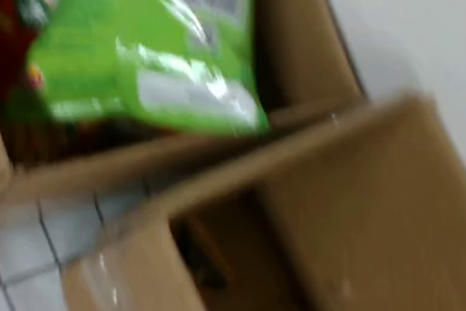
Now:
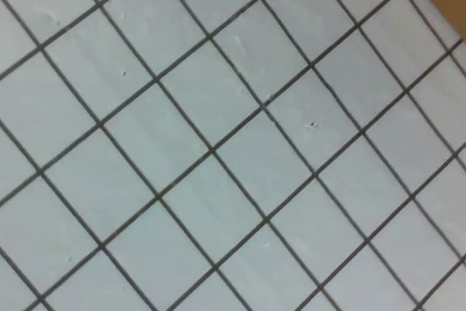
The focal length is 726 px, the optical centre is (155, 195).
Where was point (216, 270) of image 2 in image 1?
out of view
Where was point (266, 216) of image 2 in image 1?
out of view
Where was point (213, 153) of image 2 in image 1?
out of view
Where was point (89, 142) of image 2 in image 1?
out of view
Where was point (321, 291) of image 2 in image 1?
out of view
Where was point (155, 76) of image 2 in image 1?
out of view
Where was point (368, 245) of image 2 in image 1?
out of view
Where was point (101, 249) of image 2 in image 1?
out of view
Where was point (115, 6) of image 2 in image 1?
out of view
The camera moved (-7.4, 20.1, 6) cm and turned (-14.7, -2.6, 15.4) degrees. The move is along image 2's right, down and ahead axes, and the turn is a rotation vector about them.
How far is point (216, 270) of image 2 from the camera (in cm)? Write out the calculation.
Same point in image 1: out of view, so can't triangulate
Estimated depth ≈ 38.7 cm
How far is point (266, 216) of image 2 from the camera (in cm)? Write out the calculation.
Same point in image 1: out of view, so can't triangulate
Estimated depth ≈ 39.8 cm
